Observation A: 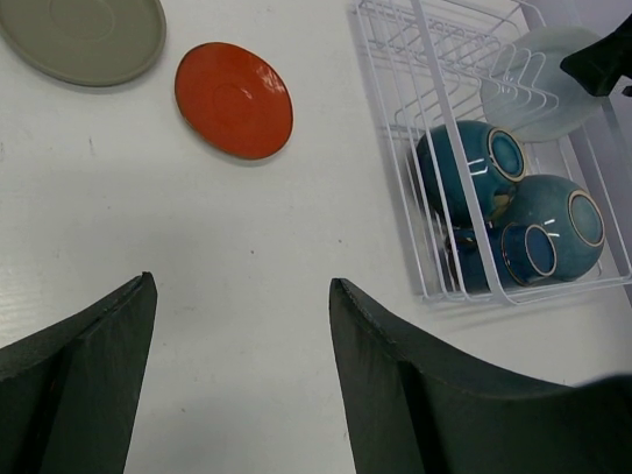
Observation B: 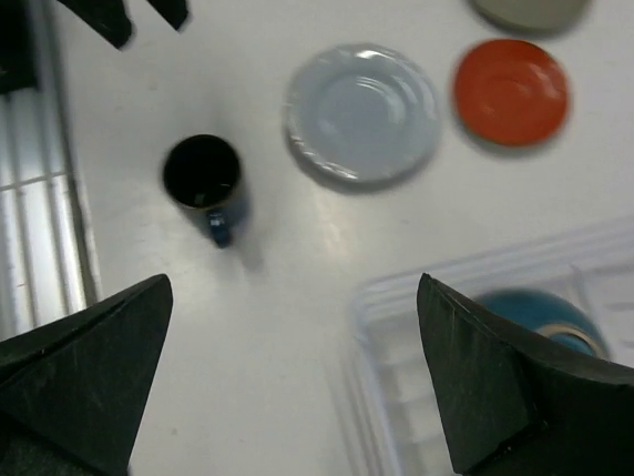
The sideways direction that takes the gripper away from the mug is right.
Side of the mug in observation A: right.
